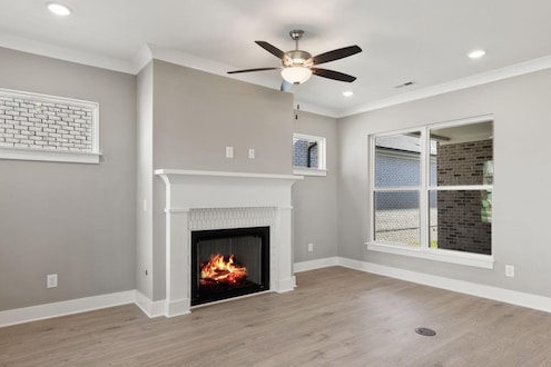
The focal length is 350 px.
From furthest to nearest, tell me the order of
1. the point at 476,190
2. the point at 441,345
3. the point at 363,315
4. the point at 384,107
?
the point at 384,107 > the point at 476,190 > the point at 363,315 > the point at 441,345

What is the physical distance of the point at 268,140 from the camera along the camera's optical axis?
443 cm

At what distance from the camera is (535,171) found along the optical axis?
3838 millimetres

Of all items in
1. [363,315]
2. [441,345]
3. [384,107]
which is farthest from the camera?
[384,107]

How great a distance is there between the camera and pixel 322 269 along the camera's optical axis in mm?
5658

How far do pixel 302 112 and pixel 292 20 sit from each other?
266 centimetres

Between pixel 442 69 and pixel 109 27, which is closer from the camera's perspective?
pixel 109 27

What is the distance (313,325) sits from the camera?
10.7 feet

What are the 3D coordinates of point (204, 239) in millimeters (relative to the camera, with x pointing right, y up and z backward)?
(-795, -630, -3915)

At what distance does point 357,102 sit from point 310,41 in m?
2.39

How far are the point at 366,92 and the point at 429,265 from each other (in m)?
2.53

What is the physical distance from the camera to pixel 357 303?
3929 mm

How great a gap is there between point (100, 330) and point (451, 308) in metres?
3.52

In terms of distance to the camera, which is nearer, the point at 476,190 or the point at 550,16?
the point at 550,16

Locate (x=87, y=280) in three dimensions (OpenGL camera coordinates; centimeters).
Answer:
(-196, -102, -363)

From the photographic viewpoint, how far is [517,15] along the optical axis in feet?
9.64

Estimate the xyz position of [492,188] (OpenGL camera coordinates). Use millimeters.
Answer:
(2568, -64, -4210)

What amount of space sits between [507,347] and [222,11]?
3.54m

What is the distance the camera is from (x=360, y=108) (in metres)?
5.73

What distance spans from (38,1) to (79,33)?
1.68 ft

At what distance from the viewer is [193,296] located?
3.73 metres

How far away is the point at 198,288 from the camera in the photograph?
3823 millimetres

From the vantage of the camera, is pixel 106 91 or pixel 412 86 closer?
pixel 106 91
